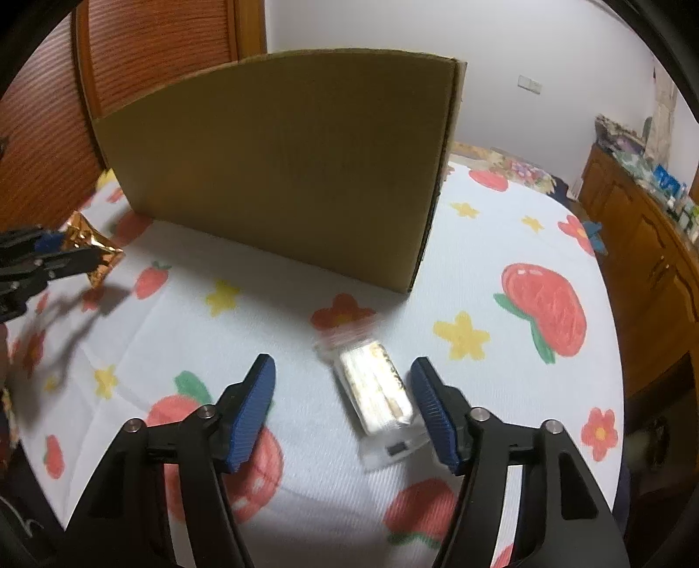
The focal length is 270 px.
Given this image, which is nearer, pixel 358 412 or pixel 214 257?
pixel 358 412

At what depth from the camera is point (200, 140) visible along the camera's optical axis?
4.60 inches

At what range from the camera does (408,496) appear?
88mm

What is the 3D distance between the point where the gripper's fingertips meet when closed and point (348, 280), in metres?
0.05

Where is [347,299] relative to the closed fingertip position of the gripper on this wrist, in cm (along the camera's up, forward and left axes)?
(3.1, 2.4, -0.2)

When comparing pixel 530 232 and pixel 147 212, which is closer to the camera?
pixel 530 232

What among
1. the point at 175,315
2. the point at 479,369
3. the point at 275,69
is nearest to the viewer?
the point at 275,69

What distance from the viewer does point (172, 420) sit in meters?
0.11

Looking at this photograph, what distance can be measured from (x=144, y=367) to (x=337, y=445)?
4.73 inches

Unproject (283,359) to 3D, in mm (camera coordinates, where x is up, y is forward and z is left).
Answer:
(-36, 131, 30)

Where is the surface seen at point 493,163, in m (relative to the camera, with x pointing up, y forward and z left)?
(0.538, 0.931, -0.643)

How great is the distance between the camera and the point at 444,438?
6.9 centimetres

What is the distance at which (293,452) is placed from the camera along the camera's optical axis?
102 mm

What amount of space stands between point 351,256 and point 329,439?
9.4cm

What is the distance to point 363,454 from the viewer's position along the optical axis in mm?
102

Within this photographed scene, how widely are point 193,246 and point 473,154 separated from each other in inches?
45.78

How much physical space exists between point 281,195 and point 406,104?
80 millimetres

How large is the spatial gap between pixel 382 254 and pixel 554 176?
1360mm

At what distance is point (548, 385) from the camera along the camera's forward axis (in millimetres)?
112

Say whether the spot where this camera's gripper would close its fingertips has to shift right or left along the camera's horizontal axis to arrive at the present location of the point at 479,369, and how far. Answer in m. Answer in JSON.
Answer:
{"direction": "right", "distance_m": 0.071}

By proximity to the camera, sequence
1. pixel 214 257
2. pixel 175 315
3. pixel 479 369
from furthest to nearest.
pixel 214 257, pixel 175 315, pixel 479 369

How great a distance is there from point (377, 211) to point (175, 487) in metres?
0.17

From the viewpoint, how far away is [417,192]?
0.10 metres

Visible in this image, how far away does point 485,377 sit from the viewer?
0.12 meters

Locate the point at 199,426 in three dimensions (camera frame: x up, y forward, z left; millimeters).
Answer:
(-40, 63, 42)

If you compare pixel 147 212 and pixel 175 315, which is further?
pixel 147 212

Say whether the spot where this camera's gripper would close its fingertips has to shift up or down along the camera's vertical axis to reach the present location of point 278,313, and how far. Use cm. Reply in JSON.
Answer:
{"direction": "up", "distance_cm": 2.2}
